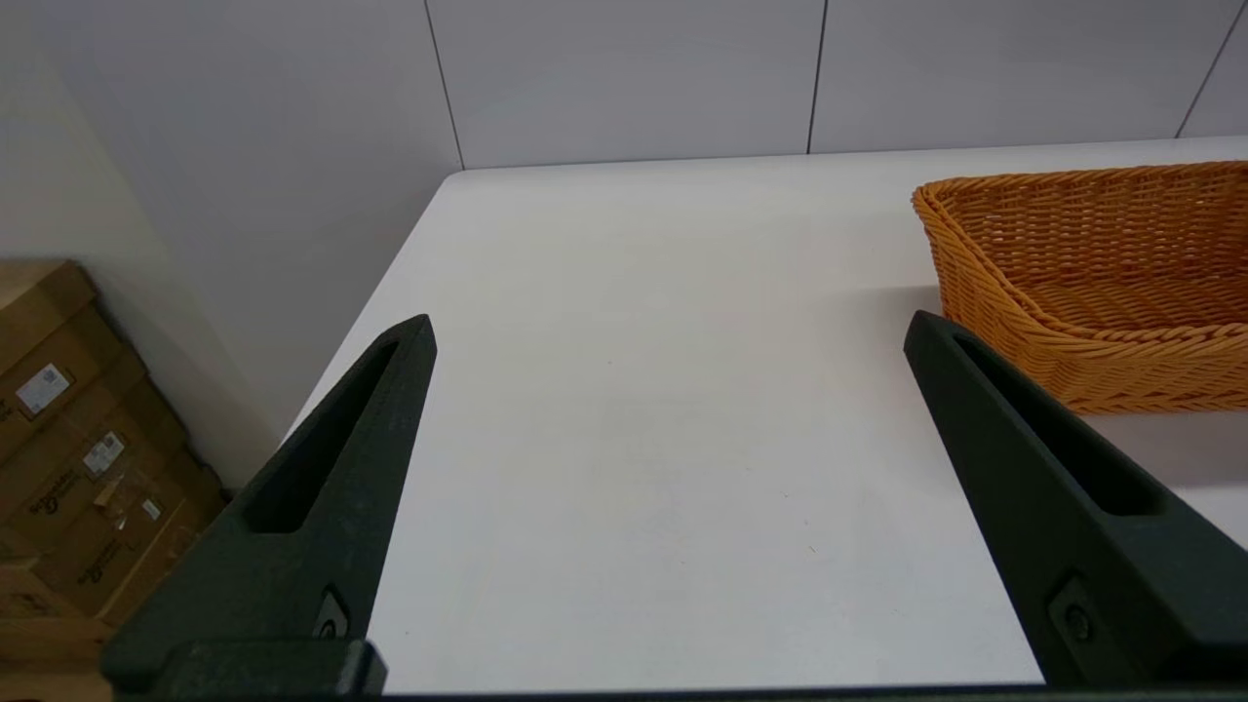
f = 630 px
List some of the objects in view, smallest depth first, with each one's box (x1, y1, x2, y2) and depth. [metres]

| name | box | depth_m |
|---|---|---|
| brown wicker basket | [913, 162, 1248, 413] | 0.464 |
| brown cardboard box | [0, 260, 95, 372] | 0.767 |
| brown cardboard box | [0, 349, 145, 560] | 0.786 |
| brown cardboard box | [0, 307, 122, 461] | 0.805 |
| brown cardboard box | [0, 466, 182, 619] | 0.861 |
| brown cardboard box | [0, 381, 186, 553] | 0.929 |
| brown cardboard box | [97, 500, 207, 627] | 1.020 |
| brown cardboard box | [168, 451, 224, 526] | 1.051 |

